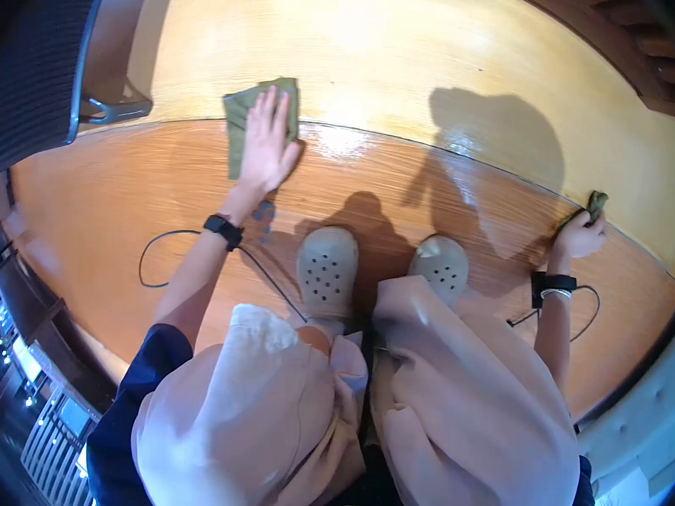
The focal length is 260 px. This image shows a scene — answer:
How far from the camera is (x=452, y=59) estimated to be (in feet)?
0.899

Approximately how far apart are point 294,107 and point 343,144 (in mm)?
95

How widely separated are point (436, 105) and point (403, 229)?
0.676 feet

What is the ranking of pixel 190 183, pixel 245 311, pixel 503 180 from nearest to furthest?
pixel 245 311 → pixel 503 180 → pixel 190 183

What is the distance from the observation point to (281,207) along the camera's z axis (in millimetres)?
433

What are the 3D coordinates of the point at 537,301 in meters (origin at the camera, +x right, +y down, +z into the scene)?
(0.374, 0.088, 0.379)

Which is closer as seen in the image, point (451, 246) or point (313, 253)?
point (451, 246)

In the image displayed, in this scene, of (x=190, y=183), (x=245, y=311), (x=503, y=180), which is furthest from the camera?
(x=190, y=183)

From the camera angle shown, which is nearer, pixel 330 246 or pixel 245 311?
pixel 245 311

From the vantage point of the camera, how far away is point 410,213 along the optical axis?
1.314 feet

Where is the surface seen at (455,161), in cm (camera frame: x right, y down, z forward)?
(17.7, -14.1, 35.1)

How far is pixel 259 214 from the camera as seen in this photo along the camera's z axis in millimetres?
447

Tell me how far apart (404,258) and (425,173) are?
0.496ft

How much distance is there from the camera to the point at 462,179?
36.0 cm

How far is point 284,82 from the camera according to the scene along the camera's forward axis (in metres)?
0.324

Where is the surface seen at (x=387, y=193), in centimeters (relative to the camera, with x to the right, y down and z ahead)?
(7.7, -9.3, 39.4)

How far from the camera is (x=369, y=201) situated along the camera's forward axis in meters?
0.407

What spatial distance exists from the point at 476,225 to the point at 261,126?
0.371m

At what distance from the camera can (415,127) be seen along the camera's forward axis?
0.337m

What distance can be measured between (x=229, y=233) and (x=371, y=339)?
296 mm

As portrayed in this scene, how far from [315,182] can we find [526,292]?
46.4 centimetres

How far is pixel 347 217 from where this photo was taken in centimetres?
42.6
